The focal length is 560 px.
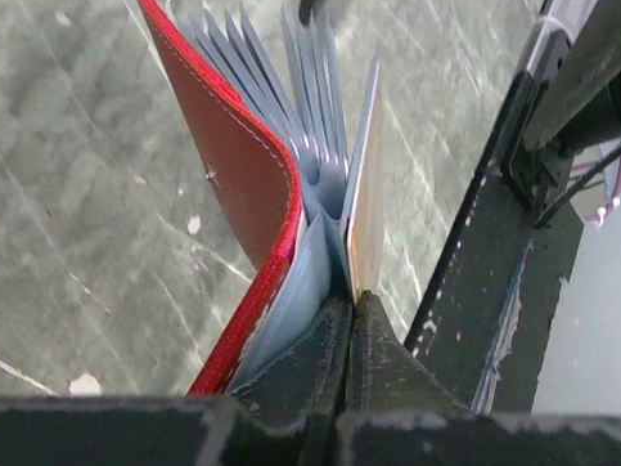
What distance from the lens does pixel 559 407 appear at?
1.267 ft

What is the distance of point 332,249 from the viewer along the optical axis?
0.391 ft

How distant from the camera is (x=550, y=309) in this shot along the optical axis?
399 millimetres

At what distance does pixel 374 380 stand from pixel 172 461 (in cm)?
5.6

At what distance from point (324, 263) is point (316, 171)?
0.83 inches

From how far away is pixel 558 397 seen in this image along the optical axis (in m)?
0.387

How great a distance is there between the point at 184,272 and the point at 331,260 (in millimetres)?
136

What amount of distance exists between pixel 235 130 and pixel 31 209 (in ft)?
0.397

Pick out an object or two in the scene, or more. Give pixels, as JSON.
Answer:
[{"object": "red cover", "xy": [237, 170]}]

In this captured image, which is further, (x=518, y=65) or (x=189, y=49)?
(x=518, y=65)

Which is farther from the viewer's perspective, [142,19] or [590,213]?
[590,213]

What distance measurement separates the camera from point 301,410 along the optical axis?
74 mm

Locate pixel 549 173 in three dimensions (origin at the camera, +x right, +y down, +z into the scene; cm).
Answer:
(18.7, -4.7, 41.3)

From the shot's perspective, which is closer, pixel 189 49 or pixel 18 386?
pixel 189 49

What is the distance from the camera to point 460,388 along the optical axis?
0.331 m

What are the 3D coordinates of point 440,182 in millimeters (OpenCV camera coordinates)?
(85, -33, 355)

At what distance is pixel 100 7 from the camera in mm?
243

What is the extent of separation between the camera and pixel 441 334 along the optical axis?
330 millimetres
